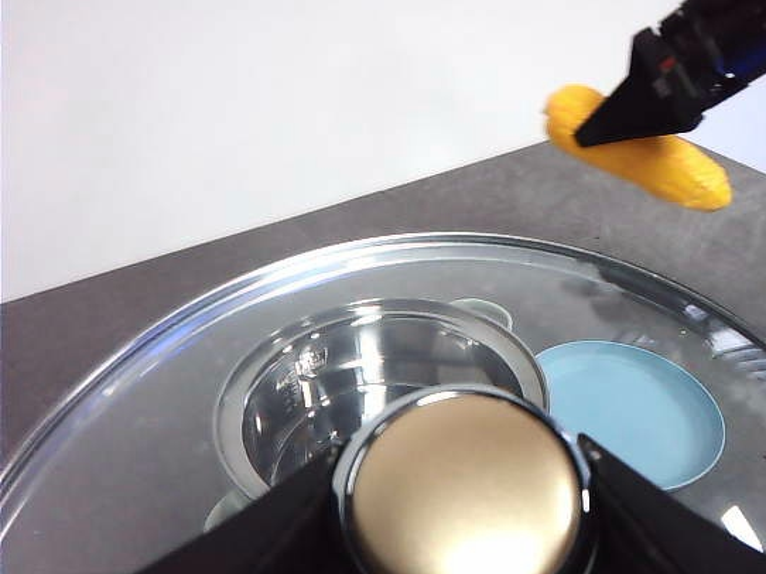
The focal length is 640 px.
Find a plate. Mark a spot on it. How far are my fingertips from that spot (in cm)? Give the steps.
Where the fingertips would meet: at (462, 457), depth ~ 13.3 cm
Plate: at (629, 413), depth ~ 62.9 cm
Forward = object depth - fingertip depth = 62.9 - 13.3 = 49.6 cm
Right of the fingertips ~ 16.3 cm
Down from the fingertips ~ 5.7 cm
Straight-line distance = sqrt(forward**2 + right**2 + down**2) = sqrt(49.6**2 + 16.3**2 + 5.7**2) = 52.5 cm
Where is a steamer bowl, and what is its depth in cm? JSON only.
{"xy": [369, 371], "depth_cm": 49.5}
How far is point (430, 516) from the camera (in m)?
0.097
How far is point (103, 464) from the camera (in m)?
0.585
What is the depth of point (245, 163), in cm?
85.1
